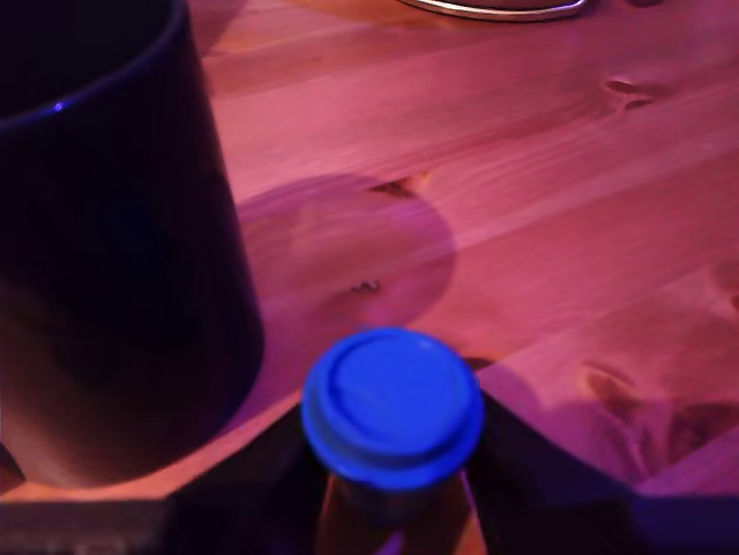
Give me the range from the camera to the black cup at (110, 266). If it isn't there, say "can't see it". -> approximately 8.9 cm
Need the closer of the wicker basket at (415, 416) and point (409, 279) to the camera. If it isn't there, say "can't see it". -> can't see it
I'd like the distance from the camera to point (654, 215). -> approximately 20.6 cm
